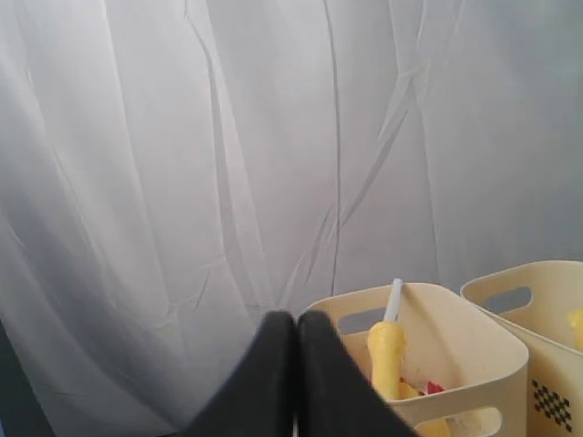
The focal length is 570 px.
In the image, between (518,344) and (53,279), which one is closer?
(518,344)

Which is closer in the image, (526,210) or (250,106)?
(250,106)

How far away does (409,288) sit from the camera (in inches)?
27.92

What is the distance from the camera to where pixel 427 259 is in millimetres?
873

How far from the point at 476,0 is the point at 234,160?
40.4cm

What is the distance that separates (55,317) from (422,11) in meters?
0.717

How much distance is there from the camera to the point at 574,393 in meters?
0.518

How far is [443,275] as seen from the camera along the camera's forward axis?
884mm

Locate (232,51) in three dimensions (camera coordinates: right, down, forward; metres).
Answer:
(-0.080, -0.225, 0.764)

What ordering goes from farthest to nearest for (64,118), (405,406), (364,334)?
(64,118) > (364,334) > (405,406)

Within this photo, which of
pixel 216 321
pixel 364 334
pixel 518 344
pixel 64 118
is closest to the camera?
pixel 518 344

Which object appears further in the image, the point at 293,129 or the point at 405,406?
the point at 293,129

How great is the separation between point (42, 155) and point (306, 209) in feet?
1.220

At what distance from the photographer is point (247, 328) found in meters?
0.867

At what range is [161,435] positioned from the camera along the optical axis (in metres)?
1.025

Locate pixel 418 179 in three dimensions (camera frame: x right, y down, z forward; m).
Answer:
(0.188, -0.058, 0.838)

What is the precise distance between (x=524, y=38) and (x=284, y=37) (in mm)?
344

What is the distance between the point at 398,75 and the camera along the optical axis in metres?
0.798

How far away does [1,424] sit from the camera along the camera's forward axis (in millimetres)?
1015

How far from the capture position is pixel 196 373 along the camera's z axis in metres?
0.896

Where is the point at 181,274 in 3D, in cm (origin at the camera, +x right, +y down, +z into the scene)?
(-16.1, 8.1, 83.8)

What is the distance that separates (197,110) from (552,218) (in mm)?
560

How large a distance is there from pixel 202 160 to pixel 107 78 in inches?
6.48
